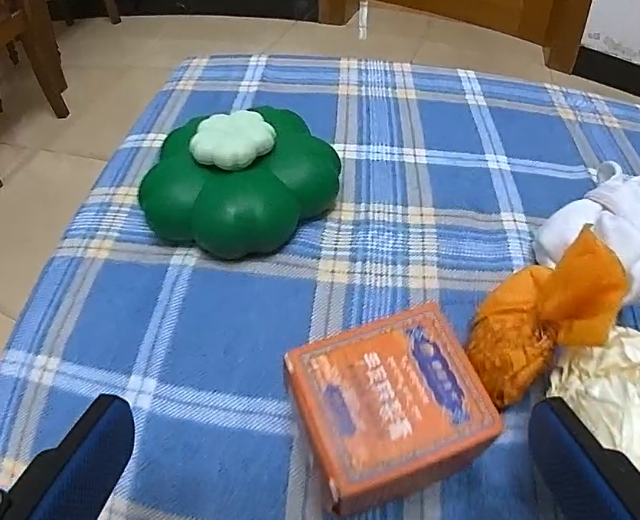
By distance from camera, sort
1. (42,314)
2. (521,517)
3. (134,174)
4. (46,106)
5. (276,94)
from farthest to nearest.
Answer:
(46,106) → (276,94) → (134,174) → (42,314) → (521,517)

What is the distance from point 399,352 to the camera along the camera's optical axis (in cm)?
12.5

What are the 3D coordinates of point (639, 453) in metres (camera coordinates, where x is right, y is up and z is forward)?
(0.081, -0.050, 0.092)

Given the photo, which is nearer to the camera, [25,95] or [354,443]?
[354,443]

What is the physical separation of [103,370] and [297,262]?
0.307 feet

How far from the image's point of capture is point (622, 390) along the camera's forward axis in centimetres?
10.5

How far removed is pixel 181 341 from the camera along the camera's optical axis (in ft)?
0.588

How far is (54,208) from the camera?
1080 mm

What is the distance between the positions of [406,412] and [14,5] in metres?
1.471

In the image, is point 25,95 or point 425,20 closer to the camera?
point 25,95

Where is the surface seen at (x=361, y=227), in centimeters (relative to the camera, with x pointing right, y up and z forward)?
(1.9, 1.5, 21.7)

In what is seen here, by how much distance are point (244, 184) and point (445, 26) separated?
1811 millimetres

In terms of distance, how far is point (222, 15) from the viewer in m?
1.783

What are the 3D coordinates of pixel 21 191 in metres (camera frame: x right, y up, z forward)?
(-0.844, 0.195, 1.130)

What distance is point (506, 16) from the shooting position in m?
1.602

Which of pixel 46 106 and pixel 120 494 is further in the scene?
pixel 46 106

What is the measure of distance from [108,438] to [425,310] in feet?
0.302

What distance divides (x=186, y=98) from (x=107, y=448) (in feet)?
0.844

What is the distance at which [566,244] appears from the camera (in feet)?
0.584

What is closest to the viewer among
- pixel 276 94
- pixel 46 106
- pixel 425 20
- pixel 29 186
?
pixel 276 94

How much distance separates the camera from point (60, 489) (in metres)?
0.069

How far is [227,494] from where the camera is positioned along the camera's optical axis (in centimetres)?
14.2

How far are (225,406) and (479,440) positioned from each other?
0.092m
